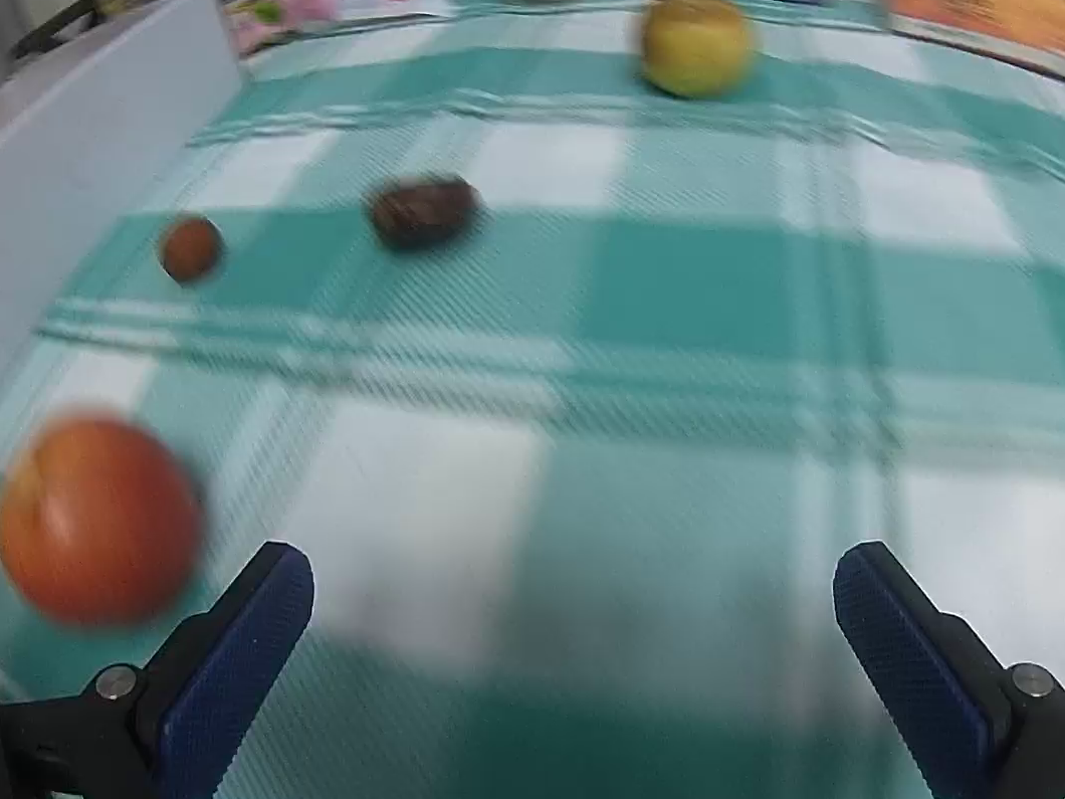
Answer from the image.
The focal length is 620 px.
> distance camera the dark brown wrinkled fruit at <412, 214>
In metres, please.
~0.219 metres
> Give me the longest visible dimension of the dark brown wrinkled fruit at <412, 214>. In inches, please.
~1.6 inches
